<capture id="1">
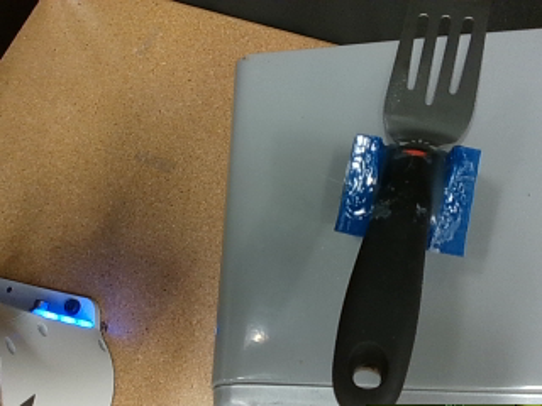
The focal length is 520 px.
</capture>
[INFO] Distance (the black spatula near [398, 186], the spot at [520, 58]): 113 millimeters
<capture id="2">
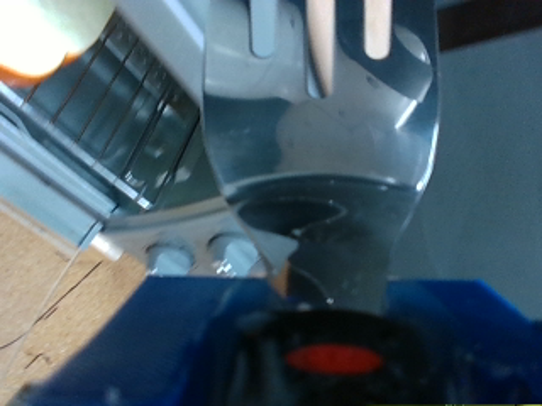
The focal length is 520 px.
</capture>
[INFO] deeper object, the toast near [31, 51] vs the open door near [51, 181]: the open door
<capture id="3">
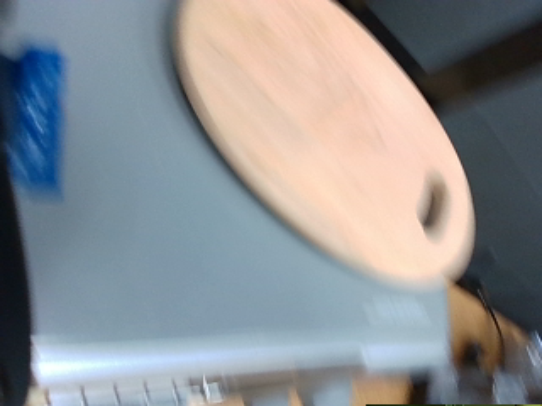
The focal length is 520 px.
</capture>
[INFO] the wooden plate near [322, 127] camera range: 246 millimeters
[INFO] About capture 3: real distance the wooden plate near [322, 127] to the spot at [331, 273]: 70 millimeters
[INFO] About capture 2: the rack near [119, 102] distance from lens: 399 millimeters
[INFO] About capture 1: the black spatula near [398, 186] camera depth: 200 millimeters
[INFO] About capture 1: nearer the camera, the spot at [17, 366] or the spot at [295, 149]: the spot at [295, 149]
